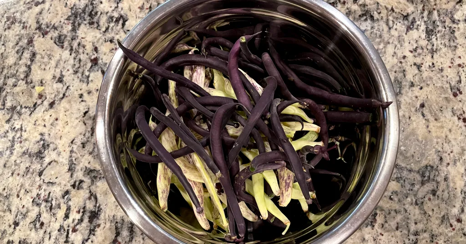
The span of the purple bean pod located at <164, 155> from edge to edge is 0.8 centimeters.
The distance between the lens and the dark purple string bean located at <222, 164> is 34.2 centimeters.
Looking through the camera, the purple bean pod located at <164, 155> is about 34.7 centimeters away.
